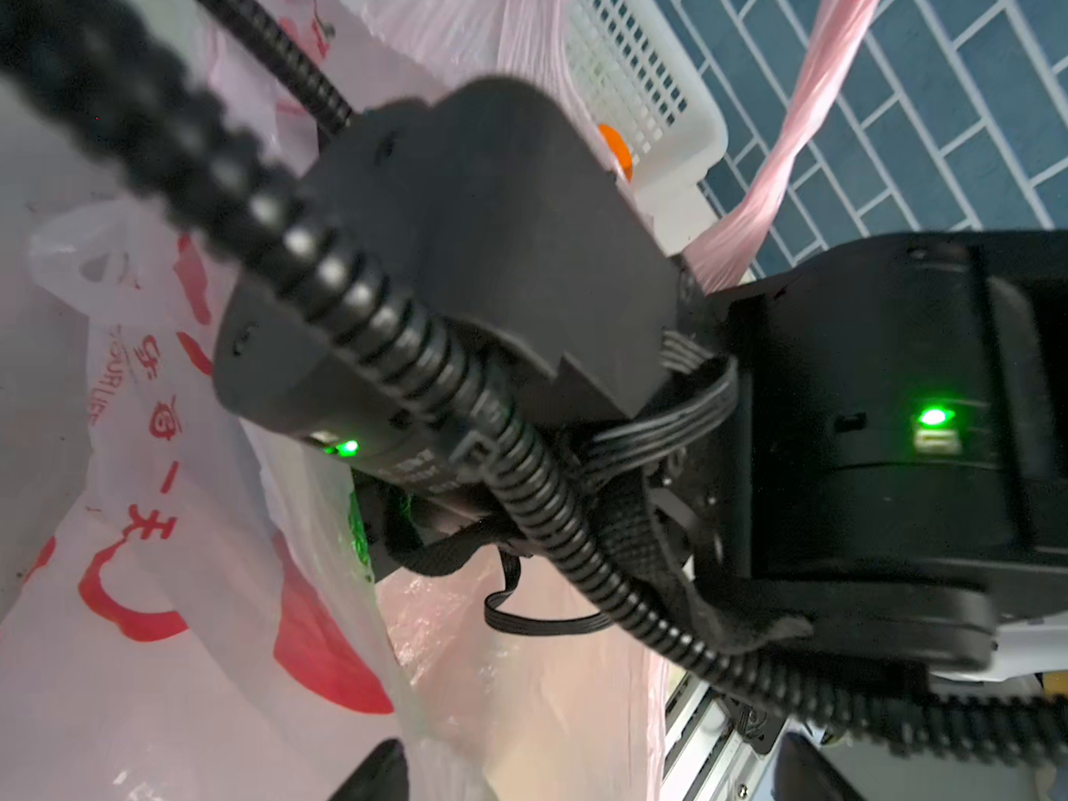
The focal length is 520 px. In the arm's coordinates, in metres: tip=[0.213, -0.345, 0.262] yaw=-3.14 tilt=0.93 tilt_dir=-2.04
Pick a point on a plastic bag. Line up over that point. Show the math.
Plastic bag: at (112, 732)
Where the gripper would land: (369, 672)
Error right in the image ≈ -0.110 m
Error up in the image ≈ -0.020 m
Image right, in the arm's axes = (cos(yaw), sin(yaw)) = (cos(-3.14), sin(-3.14)) = (-1.000, -0.002)
Image up, in the arm's axes = (-sin(yaw), cos(yaw)) = (0.002, -1.000)
Move = error right * image right + error up * image up = -0.110 * (-1.000, -0.002) + (-0.020) * (0.002, -1.000) = (0.110, 0.020) m
Target = tip + move = (0.213, -0.345) + (0.110, 0.020) = (0.323, -0.325) m
Distance to move = sqrt(0.110^2 + 0.020^2) = 0.112 m
Already lined up (within 0.02 m)? 0.112 >= 0.02, so no
